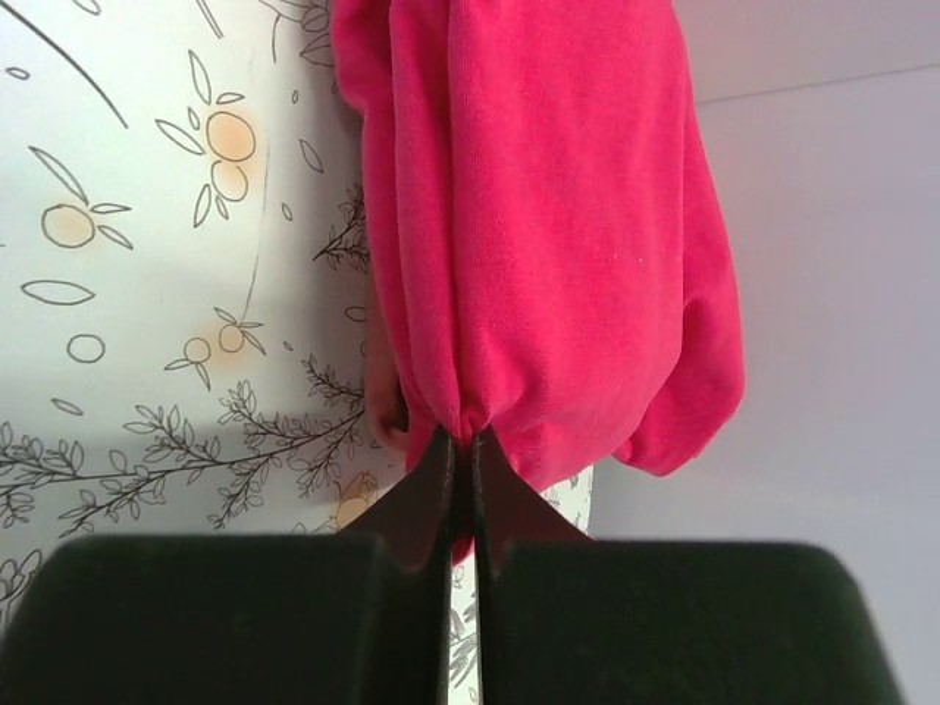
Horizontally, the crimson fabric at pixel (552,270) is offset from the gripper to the right.
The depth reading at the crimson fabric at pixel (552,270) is 0.151 m.
